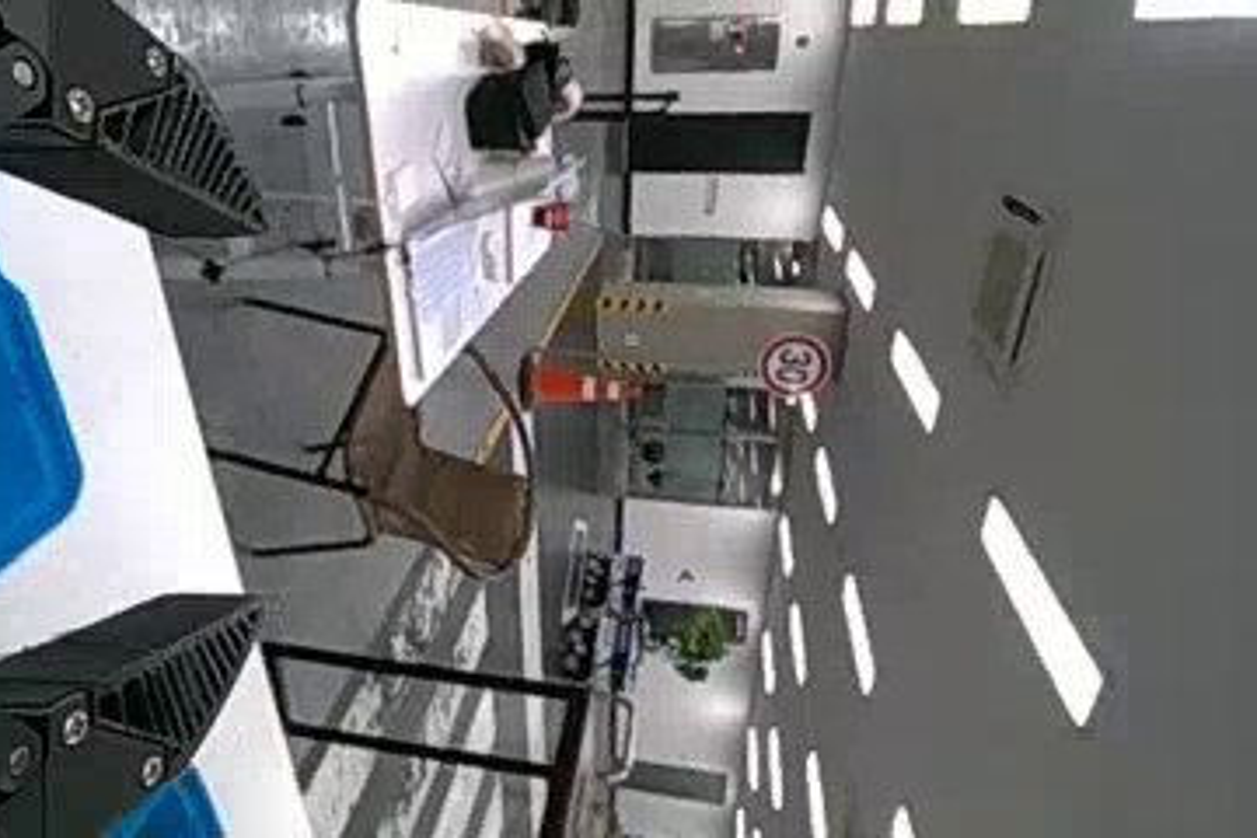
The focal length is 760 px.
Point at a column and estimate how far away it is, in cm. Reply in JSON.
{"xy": [724, 326], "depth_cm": 815.2}
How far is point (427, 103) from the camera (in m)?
1.232
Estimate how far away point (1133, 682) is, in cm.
265.8
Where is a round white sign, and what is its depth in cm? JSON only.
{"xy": [794, 364], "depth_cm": 489.5}
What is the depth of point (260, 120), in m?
1.977
